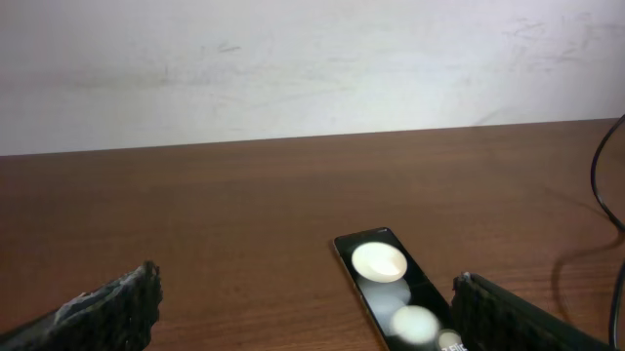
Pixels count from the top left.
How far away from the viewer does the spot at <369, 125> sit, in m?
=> 0.644 m.
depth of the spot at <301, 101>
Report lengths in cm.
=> 60.2 cm.
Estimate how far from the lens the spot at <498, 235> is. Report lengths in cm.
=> 37.2 cm.
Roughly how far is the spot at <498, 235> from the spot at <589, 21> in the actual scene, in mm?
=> 531 mm.
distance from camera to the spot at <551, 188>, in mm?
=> 461 mm.
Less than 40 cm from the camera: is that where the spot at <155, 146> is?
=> No.
